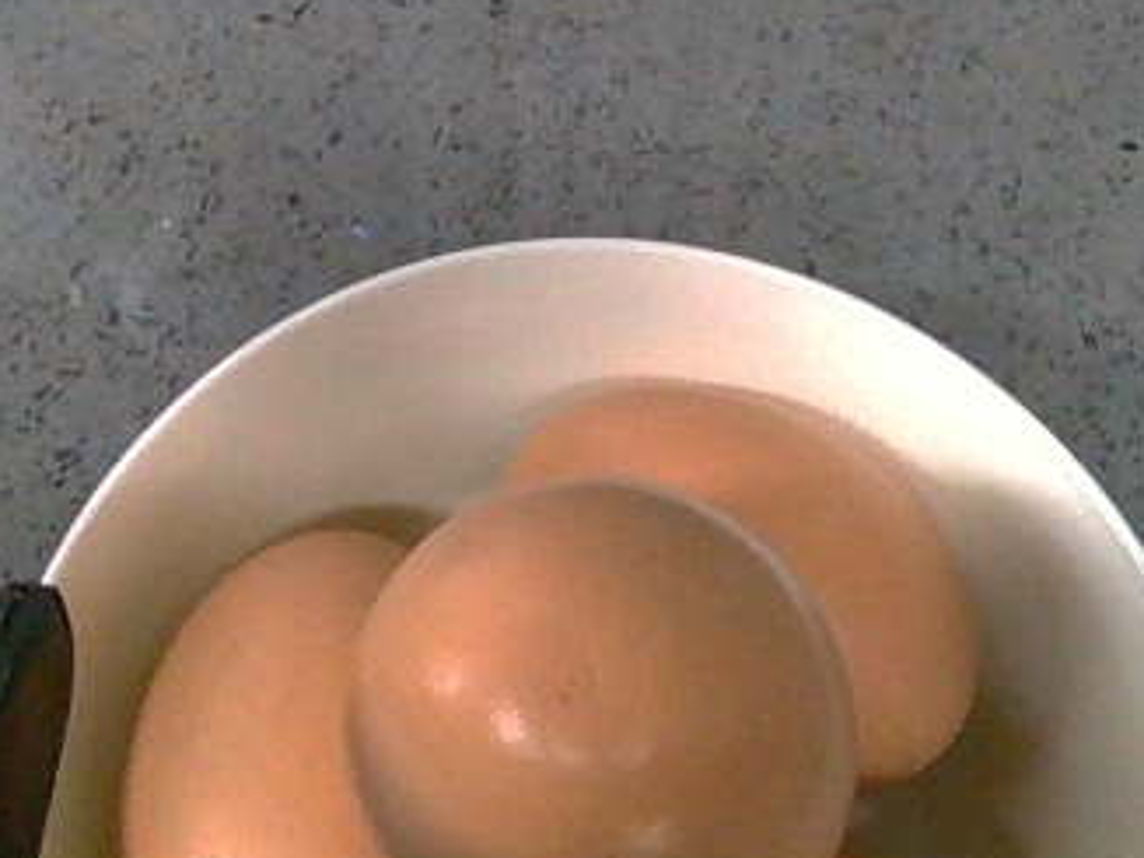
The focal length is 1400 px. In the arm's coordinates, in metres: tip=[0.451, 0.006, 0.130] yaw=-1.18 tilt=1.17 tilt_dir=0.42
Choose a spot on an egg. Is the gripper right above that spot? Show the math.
Egg: at (603, 751)
Spot straight below the gripper: (602, 623)
Gap right in the image ≈ 0.000 m
Gap up in the image ≈ -0.009 m
Image right, in the arm's axes = (cos(yaw), sin(yaw)) = (cos(-1.18), sin(-1.18)) = (0.381, -0.925)
Image up, in the arm's axes = (-sin(yaw), cos(yaw)) = (0.925, 0.381)
Move = gap right * image right + gap up * image up = 0.000 * (0.381, -0.925) + (-0.009) * (0.925, 0.381) = (-0.008, -0.003) m
New position = tip + move = (0.451, 0.006) + (-0.008, -0.003) = (0.443, 0.003) m
Length of the move = sqrt((-0.008)^2 + (-0.003)^2) = 0.009 m
Lined up (within 0.02 m)? 0.009 < 0.02, so yes
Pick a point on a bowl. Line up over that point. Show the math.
Bowl: at (386, 397)
Spot straight below the gripper: (602, 623)
Gap right in the image ≈ -0.023 m
Gap up in the image ≈ 0.047 m
Image right, in the arm's axes = (cos(yaw), sin(yaw)) = (cos(-1.18), sin(-1.18)) = (0.381, -0.925)
Image up, in the arm's axes = (-sin(yaw), cos(yaw)) = (0.925, 0.381)
Move = gap right * image right + gap up * image up = -0.023 * (0.381, -0.925) + 0.047 * (0.925, 0.381) = (0.035, 0.039) m
New position = tip + move = (0.451, 0.006) + (0.035, 0.039) = (0.486, 0.045) m
Length of the move = sqrt(0.035^2 + 0.039^2) = 0.052 m
Lined up to begin with (within 0.02 m)? 0.052 >= 0.02, so no
